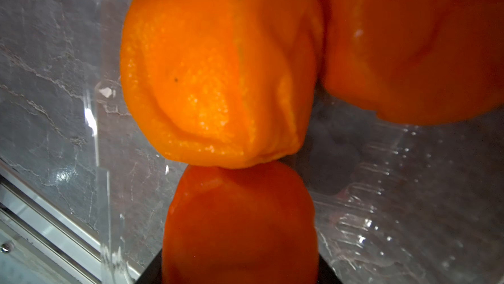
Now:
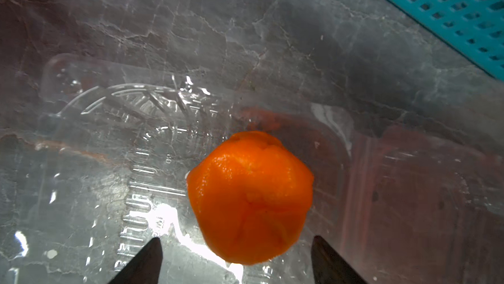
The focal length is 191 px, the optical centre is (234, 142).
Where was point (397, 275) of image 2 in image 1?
out of view
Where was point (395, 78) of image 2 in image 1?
out of view
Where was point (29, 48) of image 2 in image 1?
out of view
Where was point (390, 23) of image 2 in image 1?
out of view
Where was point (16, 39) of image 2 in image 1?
out of view
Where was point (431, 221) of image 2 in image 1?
out of view
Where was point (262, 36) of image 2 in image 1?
out of view
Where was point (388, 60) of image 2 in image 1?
out of view
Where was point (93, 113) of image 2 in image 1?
out of view
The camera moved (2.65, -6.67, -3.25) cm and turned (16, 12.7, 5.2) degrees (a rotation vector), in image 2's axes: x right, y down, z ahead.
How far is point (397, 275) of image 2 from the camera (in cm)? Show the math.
Match in image 1: out of view, so can't triangulate
Estimated depth ≈ 15.8 cm
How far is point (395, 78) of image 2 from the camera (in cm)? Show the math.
Match in image 1: out of view, so can't triangulate
Estimated depth ≈ 15.9 cm
